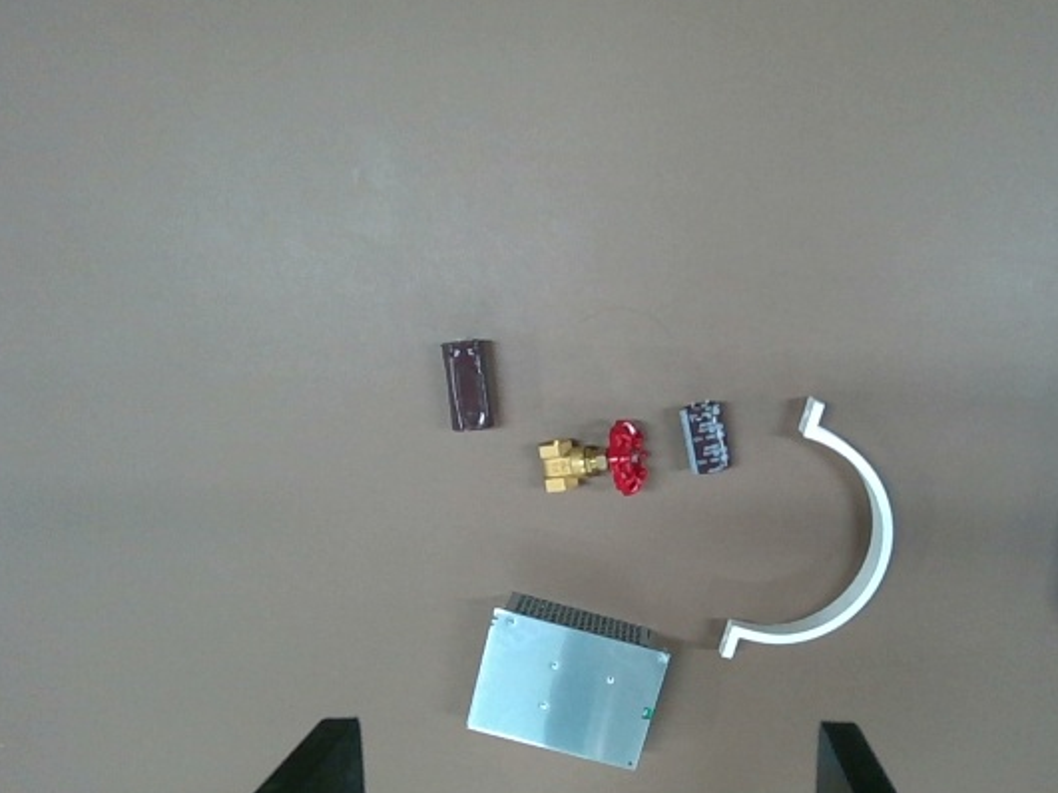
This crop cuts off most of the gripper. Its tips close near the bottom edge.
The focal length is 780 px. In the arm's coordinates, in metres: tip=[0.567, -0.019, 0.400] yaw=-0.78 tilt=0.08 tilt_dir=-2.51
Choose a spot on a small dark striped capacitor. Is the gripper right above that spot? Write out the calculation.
Small dark striped capacitor: at (706, 435)
Spot straight below the gripper: (629, 476)
Offset right in the picture: about 0.052 m
Offset up in the picture: about 0.027 m
Picture right, in the arm's axes = (cos(yaw), sin(yaw)) = (cos(-0.78), sin(-0.78)) = (0.711, -0.703)
Picture up, in the arm's axes = (-sin(yaw), cos(yaw)) = (0.703, 0.711)
Move = offset right * picture right + offset up * picture up = 0.052 * (0.711, -0.703) + 0.027 * (0.703, 0.711) = (0.056, -0.017) m
Goal = tip + move = (0.567, -0.019) + (0.056, -0.017) = (0.623, -0.036) m
Length of the move = sqrt(0.056^2 + (-0.017)^2) = 0.059 m
Lined up (within 0.02 m)? 0.059 >= 0.02, so no
